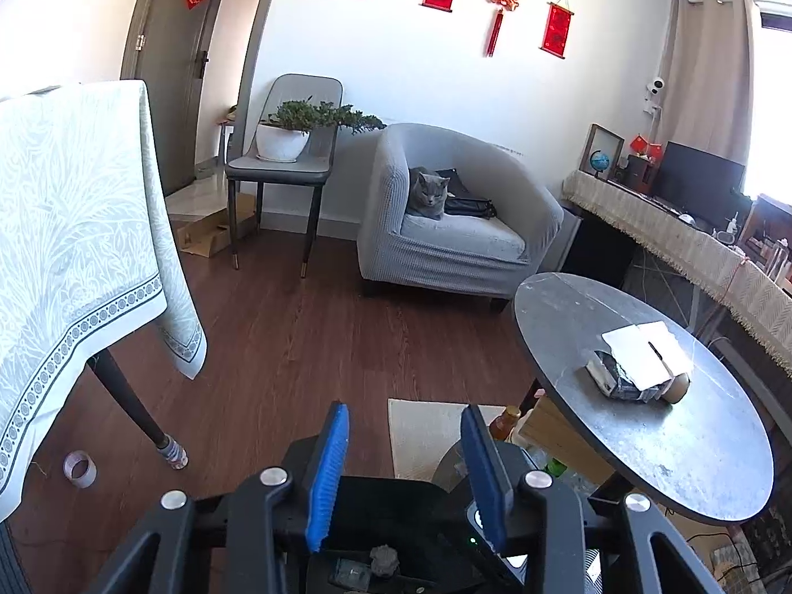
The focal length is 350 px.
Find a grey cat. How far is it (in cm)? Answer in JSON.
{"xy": [427, 199], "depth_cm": 107.8}
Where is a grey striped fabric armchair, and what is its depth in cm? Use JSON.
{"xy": [464, 255], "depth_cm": 120.3}
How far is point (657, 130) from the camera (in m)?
1.396
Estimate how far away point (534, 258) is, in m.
1.256
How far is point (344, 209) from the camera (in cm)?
168.2
